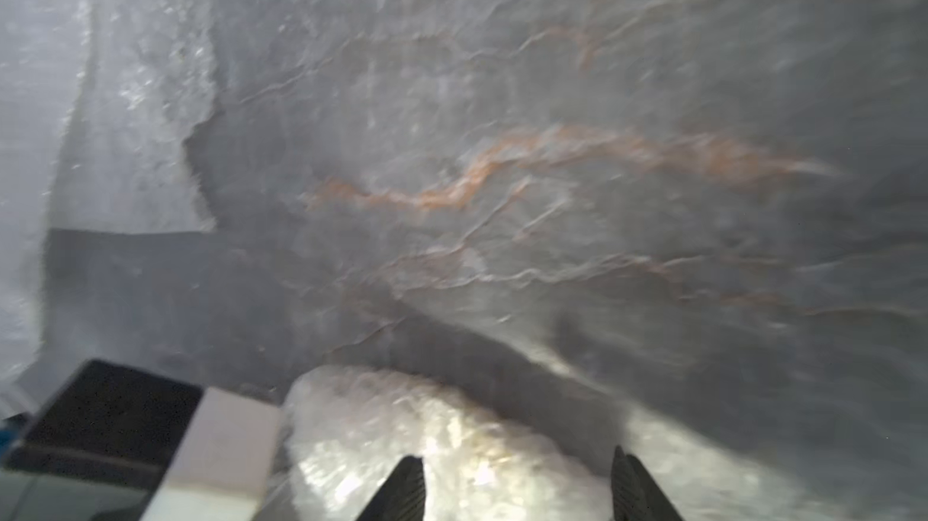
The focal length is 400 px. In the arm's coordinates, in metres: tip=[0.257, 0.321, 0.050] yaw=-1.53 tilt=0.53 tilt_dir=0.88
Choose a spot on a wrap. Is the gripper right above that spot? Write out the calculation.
Wrap: at (517, 460)
Going straight down, the gripper lands at: (558, 412)
Gap right in the image ≈ -0.010 m
Gap up in the image ≈ -0.013 m
Image right, in the arm's axes = (cos(yaw), sin(yaw)) = (cos(-1.53), sin(-1.53)) = (0.041, -0.999)
Image up, in the arm's axes = (-sin(yaw), cos(yaw)) = (0.999, 0.041)
Move = gap right × image right + gap up × image up = -0.010 × (0.041, -0.999) + (-0.013) × (0.999, 0.041) = (-0.013, 0.009) m
Target = tip + move = (0.257, 0.321) + (-0.013, 0.009) = (0.244, 0.330) m
Length of the move = √((-0.013)² + 0.009²) = 0.016 m
Lined up (within 0.02 m)? 0.016 < 0.02, so yes
